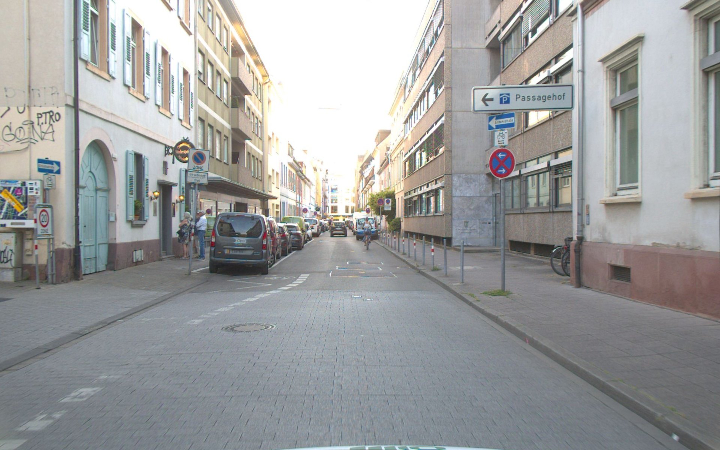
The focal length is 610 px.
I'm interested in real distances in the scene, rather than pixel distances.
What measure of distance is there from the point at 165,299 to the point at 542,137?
14.6m

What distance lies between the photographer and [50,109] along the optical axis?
1386cm

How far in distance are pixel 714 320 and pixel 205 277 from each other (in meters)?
12.9

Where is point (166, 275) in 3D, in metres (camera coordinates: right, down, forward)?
(-5.52, 1.44, 16.75)

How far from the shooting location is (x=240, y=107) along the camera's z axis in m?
39.3

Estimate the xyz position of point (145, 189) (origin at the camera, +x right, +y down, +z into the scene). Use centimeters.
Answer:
(-701, -95, 1922)

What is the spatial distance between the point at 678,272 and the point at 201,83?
22519 millimetres

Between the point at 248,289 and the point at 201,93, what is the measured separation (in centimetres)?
1527

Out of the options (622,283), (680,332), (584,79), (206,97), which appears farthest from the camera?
(206,97)

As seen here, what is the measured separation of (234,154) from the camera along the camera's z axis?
3946cm

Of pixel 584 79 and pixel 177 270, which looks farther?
pixel 177 270

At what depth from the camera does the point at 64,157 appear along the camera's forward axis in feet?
45.6

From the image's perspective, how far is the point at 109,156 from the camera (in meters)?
16.6

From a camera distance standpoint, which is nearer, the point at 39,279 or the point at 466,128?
the point at 39,279

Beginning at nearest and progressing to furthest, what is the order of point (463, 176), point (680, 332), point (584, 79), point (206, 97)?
point (680, 332) < point (584, 79) < point (206, 97) < point (463, 176)

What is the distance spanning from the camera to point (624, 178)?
463 inches

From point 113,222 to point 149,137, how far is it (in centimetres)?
374

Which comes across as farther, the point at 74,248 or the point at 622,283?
the point at 74,248

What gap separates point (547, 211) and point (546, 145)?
2229 millimetres

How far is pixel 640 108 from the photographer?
10.4 metres

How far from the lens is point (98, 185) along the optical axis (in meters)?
16.1

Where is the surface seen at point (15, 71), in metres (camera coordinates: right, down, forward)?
(-7.98, -3.26, 13.79)

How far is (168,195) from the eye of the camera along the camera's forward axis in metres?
22.1
